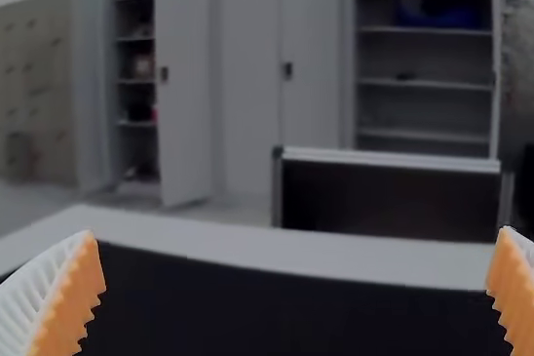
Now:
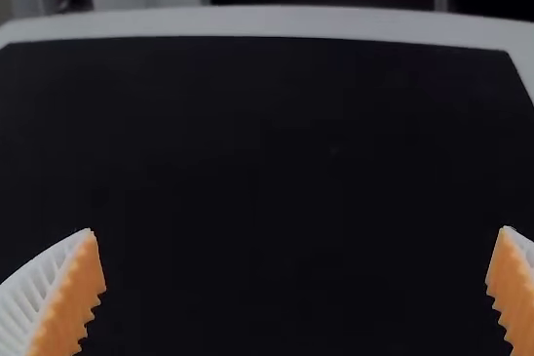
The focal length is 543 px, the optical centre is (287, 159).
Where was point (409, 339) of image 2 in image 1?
out of view
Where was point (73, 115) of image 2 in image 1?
[147, 345]
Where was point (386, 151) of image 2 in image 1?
out of view
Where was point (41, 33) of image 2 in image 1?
[112, 230]
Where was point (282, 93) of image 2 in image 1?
[346, 348]
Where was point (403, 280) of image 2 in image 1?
out of view
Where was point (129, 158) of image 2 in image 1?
out of view
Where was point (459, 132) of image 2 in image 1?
out of view
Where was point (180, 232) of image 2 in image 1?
out of view
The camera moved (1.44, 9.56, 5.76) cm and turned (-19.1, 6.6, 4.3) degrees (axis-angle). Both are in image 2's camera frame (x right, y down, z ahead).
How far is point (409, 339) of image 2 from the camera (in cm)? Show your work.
Match in image 1: out of view, so can't triangulate
Estimated depth ≈ 32.8 cm
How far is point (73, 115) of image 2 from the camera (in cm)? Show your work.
Match in image 1: (147, 345)
Lens distortion: too large to triangulate
Estimated depth ≈ 64.3 cm
